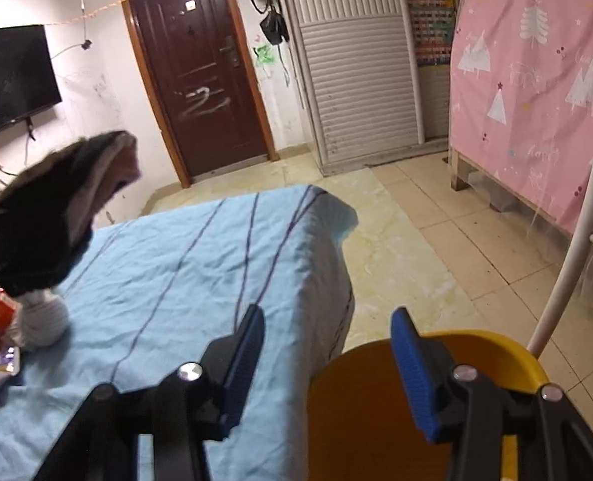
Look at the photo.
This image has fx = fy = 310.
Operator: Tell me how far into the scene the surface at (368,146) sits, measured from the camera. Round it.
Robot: 202 cm.
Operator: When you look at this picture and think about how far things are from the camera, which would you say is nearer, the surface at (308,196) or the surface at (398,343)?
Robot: The surface at (398,343).
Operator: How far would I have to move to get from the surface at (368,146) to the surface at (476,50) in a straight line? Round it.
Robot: 106 cm.
